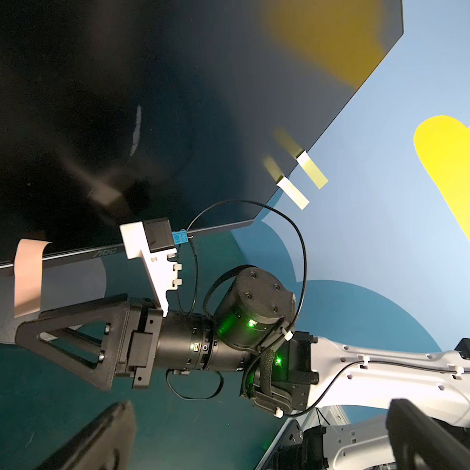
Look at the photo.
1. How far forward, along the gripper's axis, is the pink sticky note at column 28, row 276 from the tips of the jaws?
That'd be 12.0 centimetres.
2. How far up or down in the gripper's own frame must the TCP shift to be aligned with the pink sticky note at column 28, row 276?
The gripper should go 2.1 centimetres down.
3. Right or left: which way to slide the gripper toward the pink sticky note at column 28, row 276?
For the pink sticky note at column 28, row 276, it's left.
